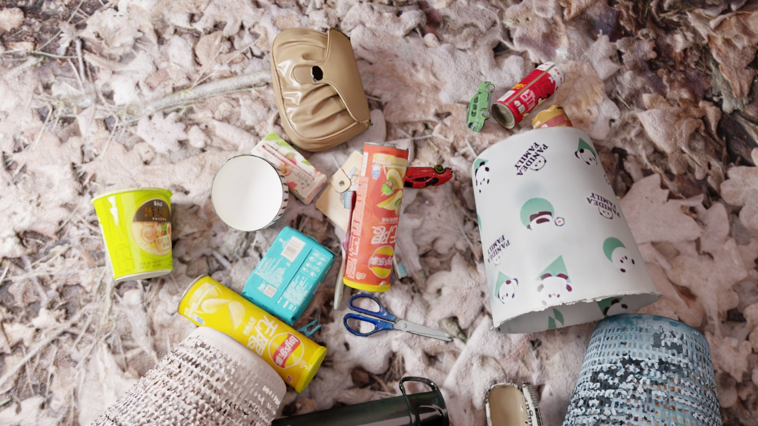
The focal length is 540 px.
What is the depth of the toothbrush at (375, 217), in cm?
87.3
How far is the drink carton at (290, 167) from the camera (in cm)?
87.5
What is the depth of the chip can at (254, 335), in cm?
77.8
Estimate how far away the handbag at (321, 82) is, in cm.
89.1
